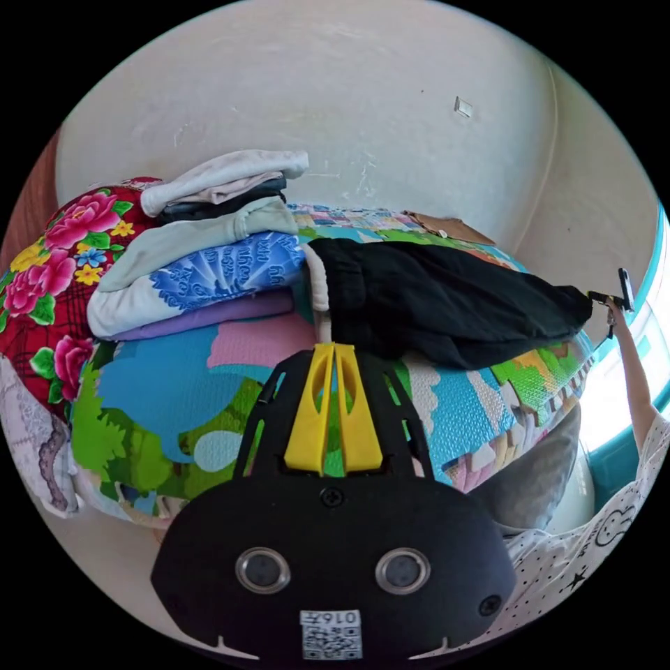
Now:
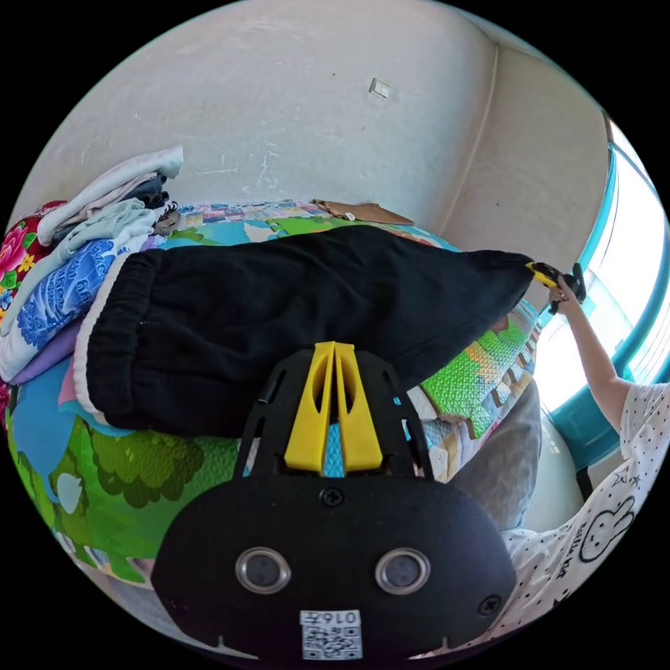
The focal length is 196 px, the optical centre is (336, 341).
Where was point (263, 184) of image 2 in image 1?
[362, 192]
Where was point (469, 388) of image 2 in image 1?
[535, 393]
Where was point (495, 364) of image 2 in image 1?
[553, 380]
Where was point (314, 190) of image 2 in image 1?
[406, 201]
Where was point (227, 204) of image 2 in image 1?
[327, 206]
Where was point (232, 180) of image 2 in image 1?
[334, 185]
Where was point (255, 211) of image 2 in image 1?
[358, 218]
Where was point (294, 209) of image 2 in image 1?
[392, 220]
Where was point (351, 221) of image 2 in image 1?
[443, 239]
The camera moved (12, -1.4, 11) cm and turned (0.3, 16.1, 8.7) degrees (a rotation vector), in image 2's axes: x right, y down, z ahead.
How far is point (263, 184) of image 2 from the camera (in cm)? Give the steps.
Same point in image 1: (362, 192)
Lens distortion: too large to triangulate
Depth by eye ≈ 68.7 cm
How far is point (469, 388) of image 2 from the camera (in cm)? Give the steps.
Same point in image 1: (535, 393)
Lens distortion: too large to triangulate
Depth by eye ≈ 21.1 cm
